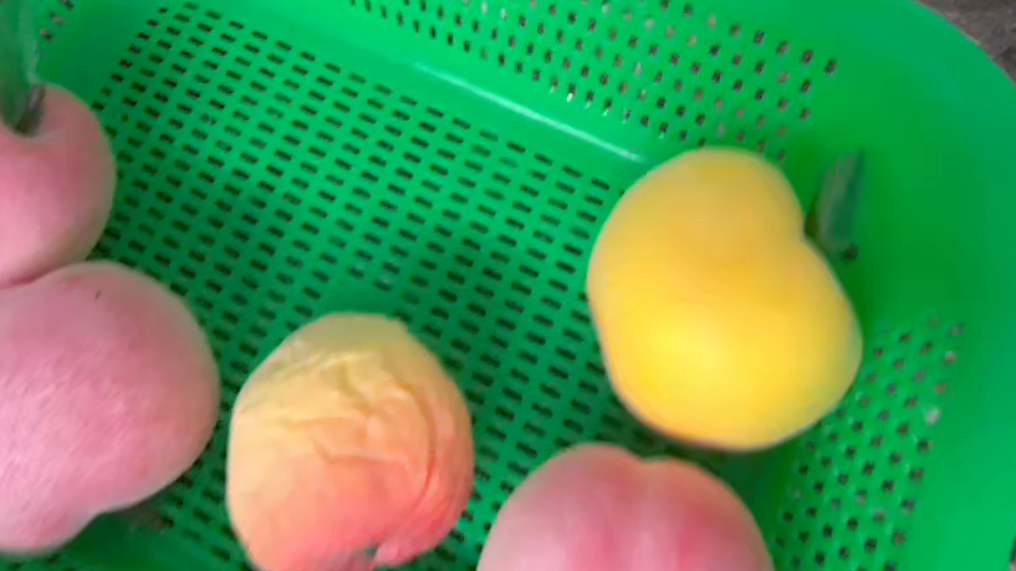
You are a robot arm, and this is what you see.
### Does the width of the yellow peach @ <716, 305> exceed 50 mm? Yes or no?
yes

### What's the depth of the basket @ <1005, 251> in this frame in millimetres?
roughly 207 mm

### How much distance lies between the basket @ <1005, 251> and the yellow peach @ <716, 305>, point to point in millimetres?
roughly 71 mm

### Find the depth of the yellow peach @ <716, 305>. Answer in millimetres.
roughly 229 mm

